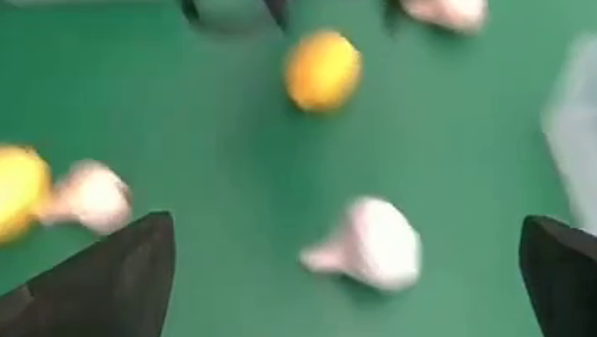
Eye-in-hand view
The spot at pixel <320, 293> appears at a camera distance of 37.7 centimetres.
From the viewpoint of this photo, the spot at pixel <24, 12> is 50.3 centimetres away.
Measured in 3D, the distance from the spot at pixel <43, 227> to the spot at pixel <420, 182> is 27.8 centimetres.
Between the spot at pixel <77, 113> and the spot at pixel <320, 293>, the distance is 24.2 centimetres.
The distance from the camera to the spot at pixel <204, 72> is 47.5 centimetres.
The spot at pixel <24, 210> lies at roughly 37.7 centimetres from the camera.
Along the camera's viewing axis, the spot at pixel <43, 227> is 39.1 centimetres out.
